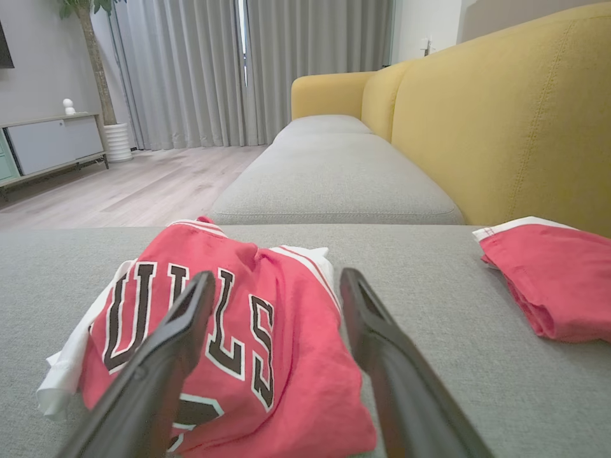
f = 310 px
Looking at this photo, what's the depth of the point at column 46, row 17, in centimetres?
Around 248.1cm.
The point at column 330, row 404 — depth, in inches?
Looks like 6.6in.
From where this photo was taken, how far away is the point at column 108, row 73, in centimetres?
Its depth is about 325.1cm.
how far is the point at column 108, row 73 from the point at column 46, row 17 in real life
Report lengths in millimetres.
Approximately 784mm.
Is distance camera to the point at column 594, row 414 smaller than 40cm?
Yes
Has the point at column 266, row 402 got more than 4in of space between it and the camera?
Yes
